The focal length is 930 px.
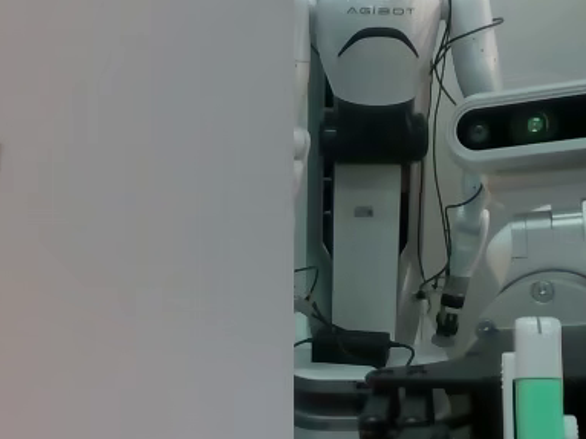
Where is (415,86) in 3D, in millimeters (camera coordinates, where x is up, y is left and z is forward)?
(307, -283, 2166)

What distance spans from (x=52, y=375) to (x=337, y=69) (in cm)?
160.8

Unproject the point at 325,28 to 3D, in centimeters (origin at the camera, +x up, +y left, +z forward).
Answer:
(42.8, -7.2, 211.7)

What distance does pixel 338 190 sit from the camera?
2.360 metres

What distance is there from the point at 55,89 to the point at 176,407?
0.226 metres

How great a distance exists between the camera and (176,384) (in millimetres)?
636

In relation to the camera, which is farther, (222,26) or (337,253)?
(337,253)

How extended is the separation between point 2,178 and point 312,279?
72.23 inches

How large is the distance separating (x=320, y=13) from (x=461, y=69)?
0.345 m

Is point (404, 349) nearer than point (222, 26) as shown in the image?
No

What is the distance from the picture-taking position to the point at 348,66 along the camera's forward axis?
2.137 meters

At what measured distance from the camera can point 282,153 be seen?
2.002 ft

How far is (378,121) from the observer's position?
7.184ft

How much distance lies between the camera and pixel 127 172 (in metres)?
0.610

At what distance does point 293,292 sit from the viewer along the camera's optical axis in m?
0.626

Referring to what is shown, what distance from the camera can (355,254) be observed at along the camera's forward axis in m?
2.394

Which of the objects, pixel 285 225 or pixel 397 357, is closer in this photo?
pixel 285 225

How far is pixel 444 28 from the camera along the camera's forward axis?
216.4 centimetres

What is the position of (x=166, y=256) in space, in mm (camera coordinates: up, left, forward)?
(-24, 84, 620)

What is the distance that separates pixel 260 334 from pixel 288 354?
2.4 centimetres

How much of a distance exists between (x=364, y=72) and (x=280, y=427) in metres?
1.575
